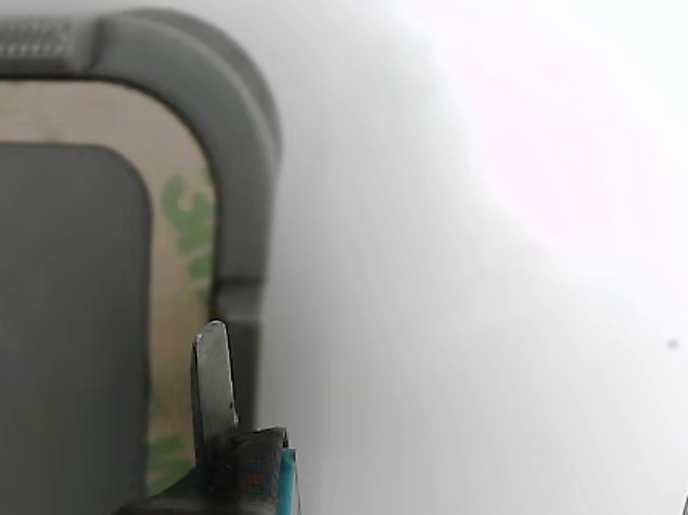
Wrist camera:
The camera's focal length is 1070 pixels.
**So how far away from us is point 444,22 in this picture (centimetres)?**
22.9 centimetres

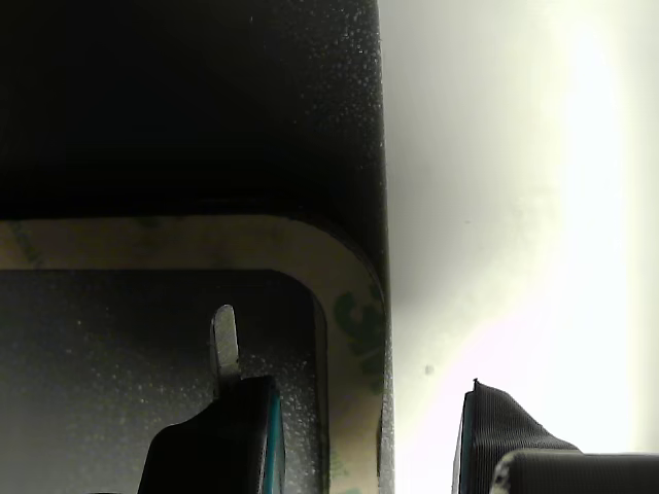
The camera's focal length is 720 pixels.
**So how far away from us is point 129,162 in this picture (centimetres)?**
13.1 centimetres

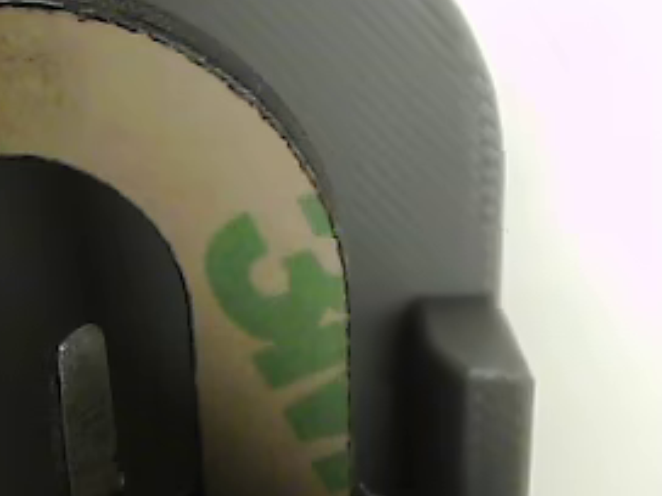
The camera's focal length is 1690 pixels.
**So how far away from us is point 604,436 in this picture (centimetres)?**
23.3 centimetres

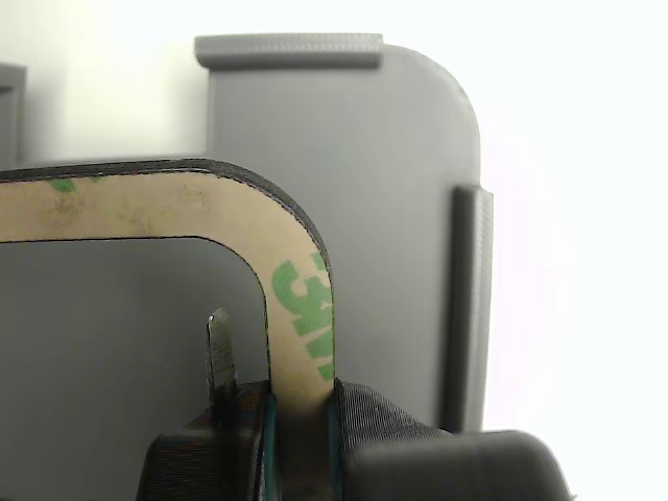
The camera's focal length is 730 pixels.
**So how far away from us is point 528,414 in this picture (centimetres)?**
29.3 centimetres

